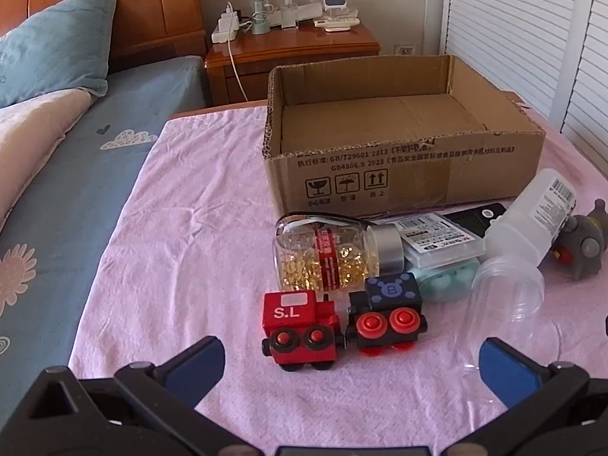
From the image, the width of the red toy engine at (303, 331) is estimated at five centimetres.
Comparing the red toy engine at (303, 331) and the wooden nightstand, the smaller distance from the camera belongs to the red toy engine.
The camera sees the cardboard box at a depth of thirty-one centimetres.
